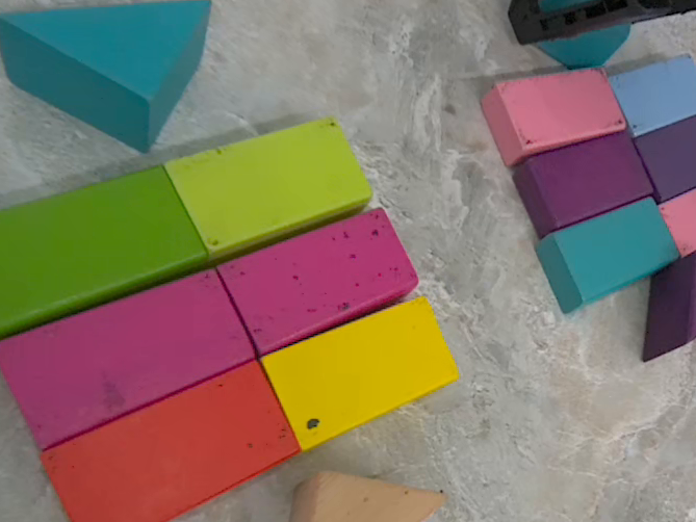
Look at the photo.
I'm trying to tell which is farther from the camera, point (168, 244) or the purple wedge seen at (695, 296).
The purple wedge seen at (695, 296) lies farther out.
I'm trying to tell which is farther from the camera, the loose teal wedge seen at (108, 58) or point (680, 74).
Point (680, 74) lies farther out.
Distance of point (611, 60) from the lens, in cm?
33.3 centimetres from the camera.
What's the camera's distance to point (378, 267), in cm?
The depth is 24.3 centimetres.
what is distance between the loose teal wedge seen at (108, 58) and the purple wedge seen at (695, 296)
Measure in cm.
Approximately 21.7 centimetres.
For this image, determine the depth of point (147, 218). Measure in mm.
The depth is 228 millimetres.
